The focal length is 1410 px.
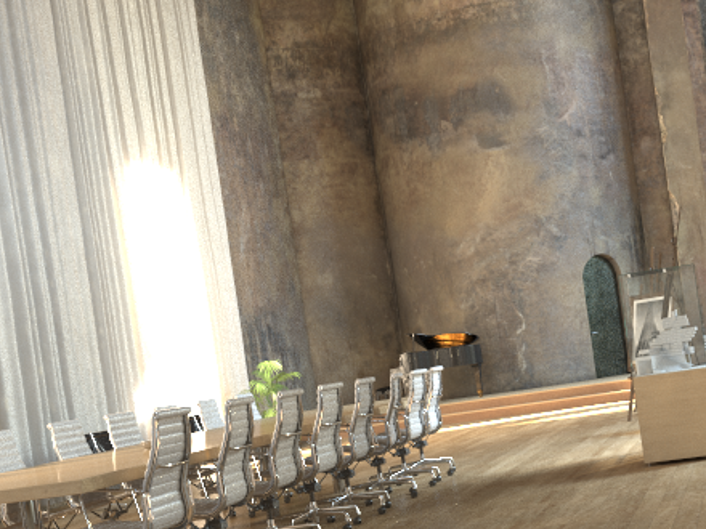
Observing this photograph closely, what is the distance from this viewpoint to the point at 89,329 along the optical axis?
707 inches

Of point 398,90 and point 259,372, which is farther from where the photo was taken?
point 398,90

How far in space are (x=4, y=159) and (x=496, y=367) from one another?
38.6 ft

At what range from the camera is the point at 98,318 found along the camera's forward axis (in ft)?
59.9

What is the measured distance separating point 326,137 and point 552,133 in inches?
176

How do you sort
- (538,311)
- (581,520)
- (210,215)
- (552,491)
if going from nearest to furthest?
(581,520) → (552,491) → (210,215) → (538,311)

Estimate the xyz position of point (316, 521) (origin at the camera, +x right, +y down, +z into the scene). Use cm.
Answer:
(-25, 179, 975)

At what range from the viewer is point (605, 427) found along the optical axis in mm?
16676

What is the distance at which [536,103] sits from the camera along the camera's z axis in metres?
26.0

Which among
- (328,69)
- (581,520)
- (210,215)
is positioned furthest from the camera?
(328,69)

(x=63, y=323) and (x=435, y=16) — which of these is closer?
(x=63, y=323)

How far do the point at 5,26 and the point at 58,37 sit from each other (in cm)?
142

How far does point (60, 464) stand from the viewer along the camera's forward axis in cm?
904

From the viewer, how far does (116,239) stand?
753 inches

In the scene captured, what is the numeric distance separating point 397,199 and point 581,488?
17.5 meters

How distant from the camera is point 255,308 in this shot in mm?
24479

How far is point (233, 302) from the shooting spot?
22959mm

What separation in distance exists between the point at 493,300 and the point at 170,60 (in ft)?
24.5

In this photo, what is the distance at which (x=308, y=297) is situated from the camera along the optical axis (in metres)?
27.1

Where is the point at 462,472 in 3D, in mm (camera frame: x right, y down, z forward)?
(1035, 1957, 13143)

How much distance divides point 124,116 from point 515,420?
7.26 m

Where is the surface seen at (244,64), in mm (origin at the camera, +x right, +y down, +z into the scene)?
(-1916, -3553, 26080)

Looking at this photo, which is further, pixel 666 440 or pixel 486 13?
pixel 486 13
